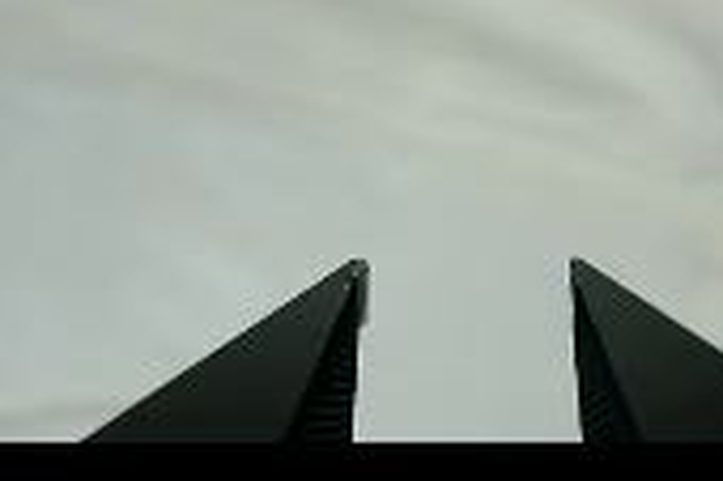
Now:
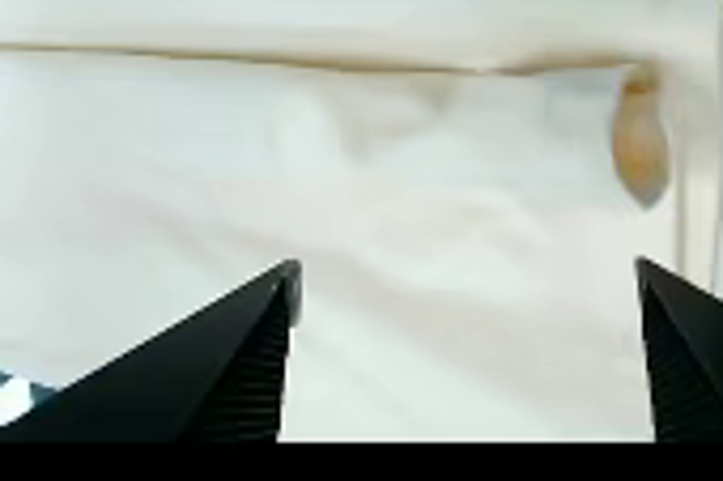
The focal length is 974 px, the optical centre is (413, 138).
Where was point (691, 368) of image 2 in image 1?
on the gripper
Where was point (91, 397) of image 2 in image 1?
on the gripper
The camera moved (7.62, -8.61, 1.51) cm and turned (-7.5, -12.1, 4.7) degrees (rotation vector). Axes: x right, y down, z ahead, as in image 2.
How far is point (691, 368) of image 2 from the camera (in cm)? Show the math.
Same point in image 1: it moves with the camera, so can't triangulate
Depth by eye ≈ 13.5 cm
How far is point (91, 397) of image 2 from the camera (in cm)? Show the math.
Same point in image 1: it moves with the camera, so can't triangulate
Depth by eye ≈ 11.6 cm
